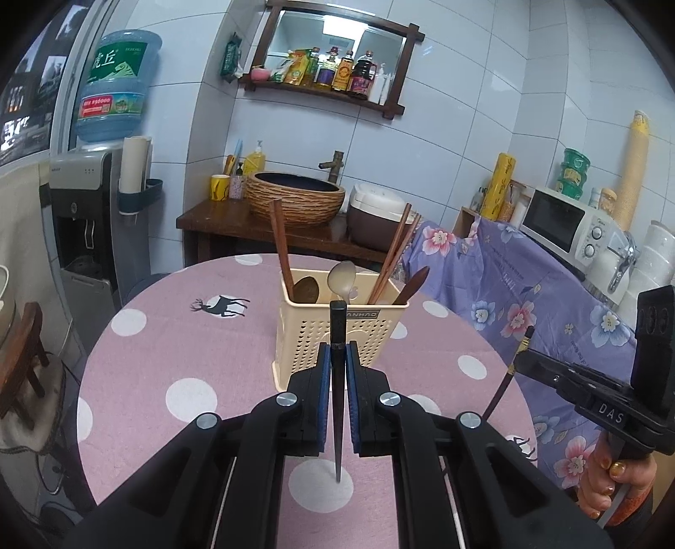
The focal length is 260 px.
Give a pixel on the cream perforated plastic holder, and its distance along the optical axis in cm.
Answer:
(321,334), 27.5 cm

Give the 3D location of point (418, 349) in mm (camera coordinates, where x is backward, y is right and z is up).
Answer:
(-475, 156, -127)

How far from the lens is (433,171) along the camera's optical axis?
120.2cm

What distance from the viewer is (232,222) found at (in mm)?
811

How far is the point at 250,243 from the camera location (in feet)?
3.194

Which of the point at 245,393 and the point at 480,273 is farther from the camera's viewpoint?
the point at 480,273

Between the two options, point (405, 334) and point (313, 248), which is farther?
point (313, 248)

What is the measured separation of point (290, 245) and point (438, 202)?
893 mm

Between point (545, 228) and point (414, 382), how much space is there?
95.6 centimetres

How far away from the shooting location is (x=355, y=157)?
114.5 centimetres

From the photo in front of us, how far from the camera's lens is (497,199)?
3.495 ft

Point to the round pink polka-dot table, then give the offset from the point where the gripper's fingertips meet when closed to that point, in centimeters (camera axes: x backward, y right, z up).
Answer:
[177, 338], offset (-21.5, -25.3, -5.2)

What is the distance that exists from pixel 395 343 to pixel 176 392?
0.383 m

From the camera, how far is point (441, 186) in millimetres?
1246

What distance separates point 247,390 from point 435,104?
1400 mm

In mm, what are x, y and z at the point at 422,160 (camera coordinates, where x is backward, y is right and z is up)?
(-1169, 431, 628)

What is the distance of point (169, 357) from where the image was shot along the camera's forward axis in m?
0.309

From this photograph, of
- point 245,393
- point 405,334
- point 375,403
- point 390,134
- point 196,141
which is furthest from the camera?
point 390,134

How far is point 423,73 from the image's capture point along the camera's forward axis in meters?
0.919
